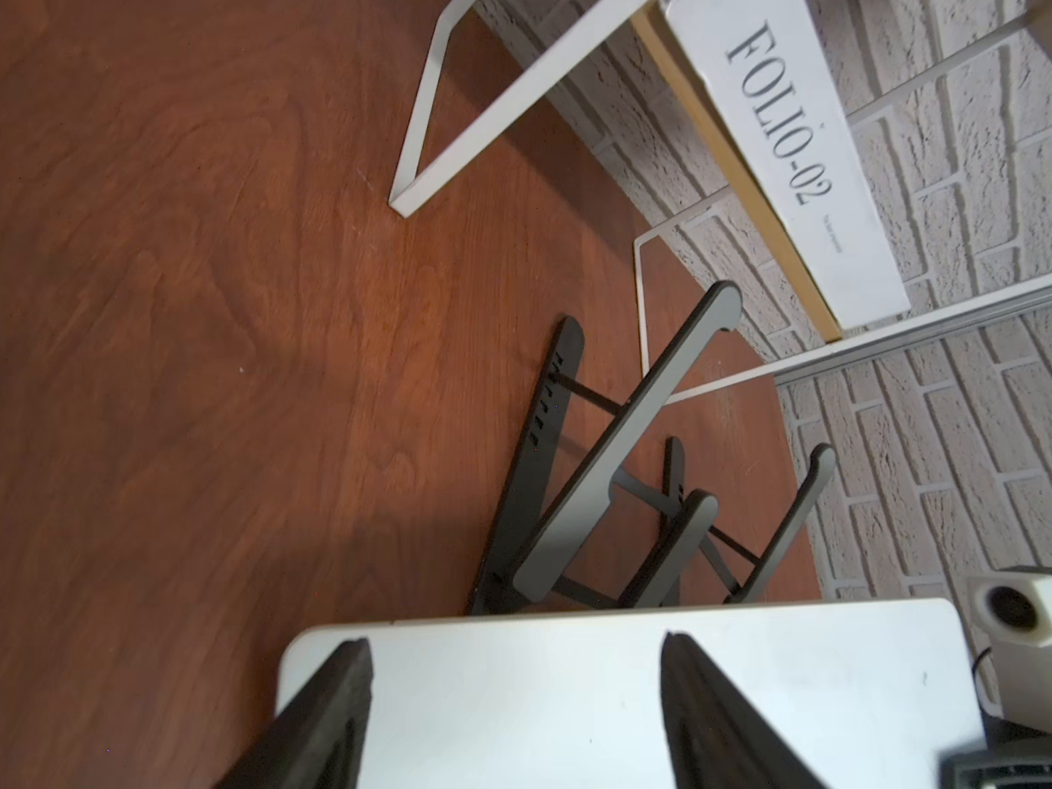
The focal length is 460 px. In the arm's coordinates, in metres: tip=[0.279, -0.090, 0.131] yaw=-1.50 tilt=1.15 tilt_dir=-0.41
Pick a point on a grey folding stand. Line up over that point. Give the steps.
Grey folding stand: at (536, 540)
Spot straight below the gripper: (289, 645)
Error right in the picture ≈ 0.098 m
Error up in the picture ≈ 0.043 m
Picture right, in the arm's axes = (cos(yaw), sin(yaw)) = (cos(-1.50), sin(-1.50)) = (0.071, -0.997)
Picture up, in the arm's axes = (-sin(yaw), cos(yaw)) = (0.997, 0.071)
Move = error right × picture right + error up × picture up = 0.098 × (0.071, -0.997) + 0.043 × (0.997, 0.071) = (0.050, -0.095) m
Target = tip + move = (0.279, -0.090) + (0.050, -0.095) = (0.329, -0.185) m
Distance to move = √(0.050² + (-0.095)²) = 0.107 m
Lined up to begin with (within 0.02 m)? 0.107 ≥ 0.02, so no
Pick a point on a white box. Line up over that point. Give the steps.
White box: at (736, 13)
Spot straight below the gripper: (289, 645)
Error right in the picture ≈ 0.048 m
Error up in the picture ≈ 0.200 m
Picture right, in the arm's axes = (cos(yaw), sin(yaw)) = (cos(-1.50), sin(-1.50)) = (0.071, -0.997)
Picture up, in the arm's axes = (-sin(yaw), cos(yaw)) = (0.997, 0.071)
Move = error right × picture right + error up × picture up = 0.048 × (0.071, -0.997) + 0.200 × (0.997, 0.071) = (0.203, -0.034) m
Target = tip + move = (0.279, -0.090) + (0.203, -0.034) = (0.482, -0.124) m
Distance to move = √(0.203² + (-0.034)²) = 0.206 m
Lined up to begin with (within 0.02 m)? 0.206 ≥ 0.02, so no
